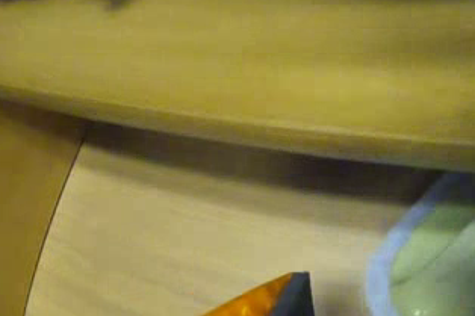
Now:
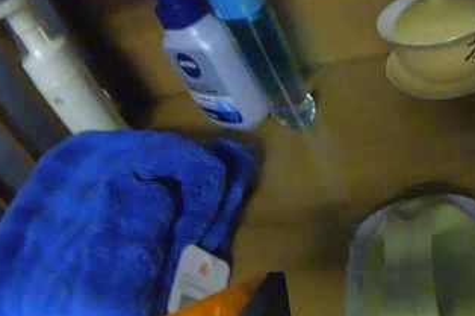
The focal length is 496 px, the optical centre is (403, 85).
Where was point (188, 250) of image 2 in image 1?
out of view
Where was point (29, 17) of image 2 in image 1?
out of view
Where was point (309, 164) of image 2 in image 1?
out of view
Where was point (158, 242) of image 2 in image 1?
out of view
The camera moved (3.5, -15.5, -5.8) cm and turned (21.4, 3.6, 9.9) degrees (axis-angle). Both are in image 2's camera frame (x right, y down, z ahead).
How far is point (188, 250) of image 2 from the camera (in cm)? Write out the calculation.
In image 1: out of view, so can't triangulate
Depth by eye ~ 22.9 cm
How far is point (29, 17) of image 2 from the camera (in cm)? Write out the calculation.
In image 1: out of view, so can't triangulate
Depth by eye ~ 29.2 cm
